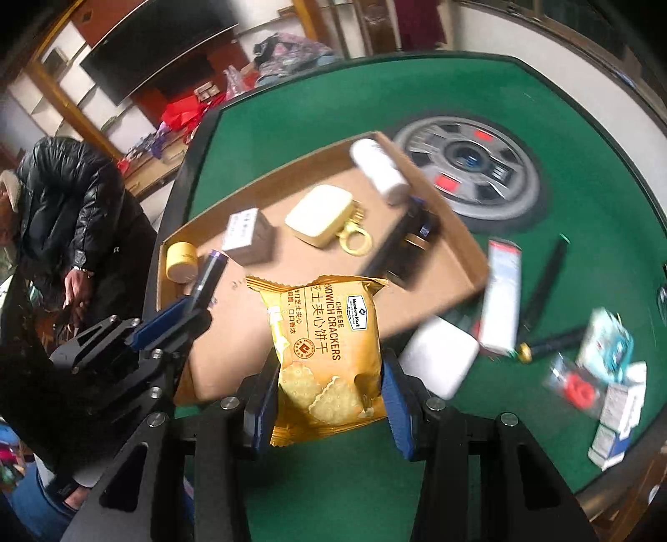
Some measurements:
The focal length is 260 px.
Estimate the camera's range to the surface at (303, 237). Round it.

24 cm

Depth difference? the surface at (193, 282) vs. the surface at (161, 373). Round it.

16 cm

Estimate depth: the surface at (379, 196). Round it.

25 cm

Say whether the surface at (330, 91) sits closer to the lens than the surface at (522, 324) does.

No

